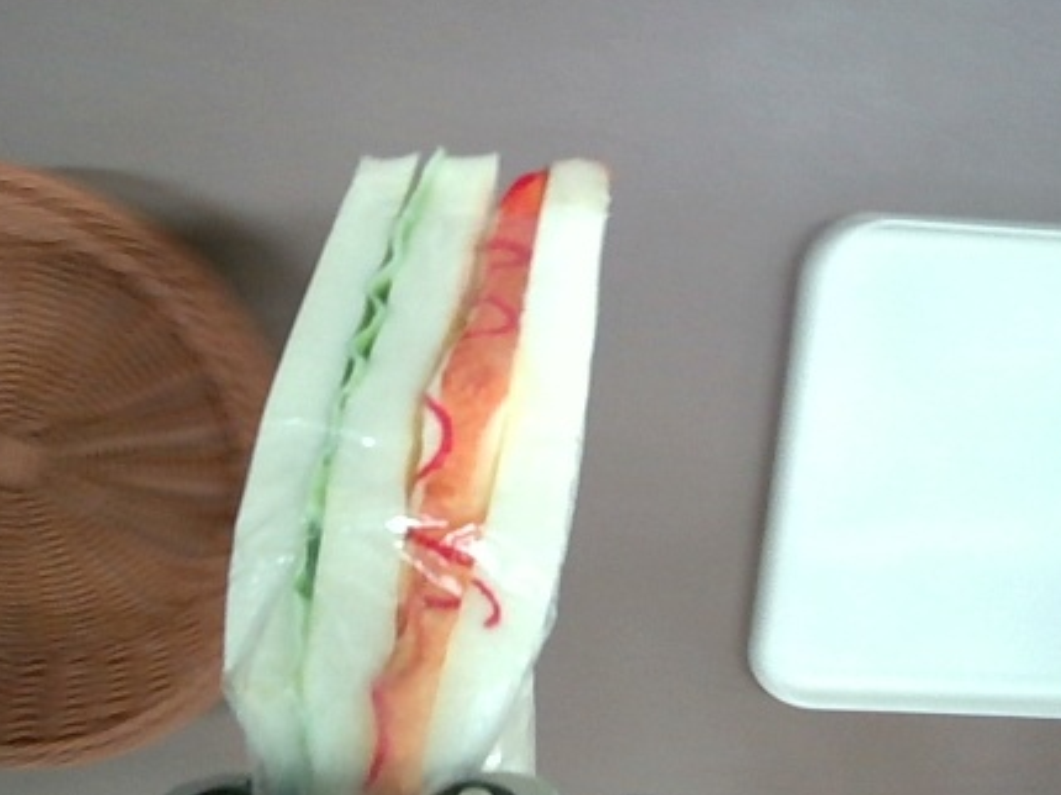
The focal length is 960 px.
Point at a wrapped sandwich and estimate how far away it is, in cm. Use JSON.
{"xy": [415, 536], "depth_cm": 13.8}
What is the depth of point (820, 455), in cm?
48.8
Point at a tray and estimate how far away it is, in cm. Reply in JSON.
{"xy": [1017, 462], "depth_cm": 49.0}
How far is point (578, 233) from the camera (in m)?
0.171
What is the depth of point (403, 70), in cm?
45.2
